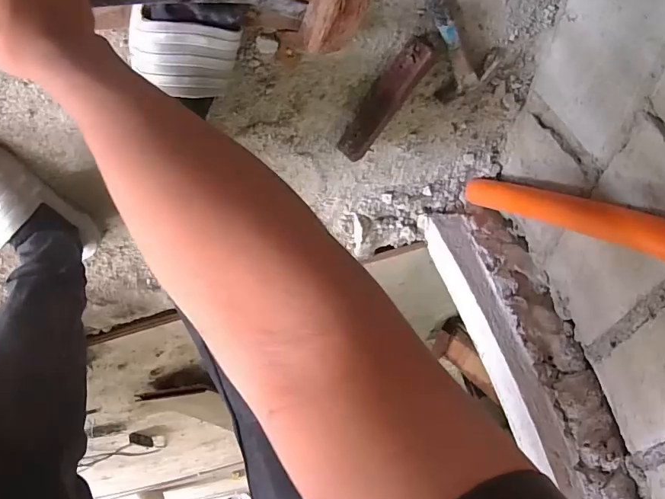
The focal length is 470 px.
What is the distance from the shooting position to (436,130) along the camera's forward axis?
79.8 cm

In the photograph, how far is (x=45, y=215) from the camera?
0.538m

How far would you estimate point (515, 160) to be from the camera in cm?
87.7

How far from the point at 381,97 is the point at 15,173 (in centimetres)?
51.5

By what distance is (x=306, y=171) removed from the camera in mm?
764

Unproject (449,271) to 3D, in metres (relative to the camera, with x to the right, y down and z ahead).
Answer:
(0.233, 0.040, 0.912)

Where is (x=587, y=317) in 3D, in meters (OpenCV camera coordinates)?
(0.476, 0.109, 0.765)

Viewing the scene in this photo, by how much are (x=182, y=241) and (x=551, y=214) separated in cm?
77.6

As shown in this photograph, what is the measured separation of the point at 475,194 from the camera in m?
0.966

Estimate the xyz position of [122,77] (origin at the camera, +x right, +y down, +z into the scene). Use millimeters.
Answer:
(-122, -108, 249)

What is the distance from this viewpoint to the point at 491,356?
0.816 meters

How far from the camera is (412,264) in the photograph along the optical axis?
4.767 ft

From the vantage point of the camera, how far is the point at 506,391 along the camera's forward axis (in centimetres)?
78.1

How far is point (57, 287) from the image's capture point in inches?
18.05
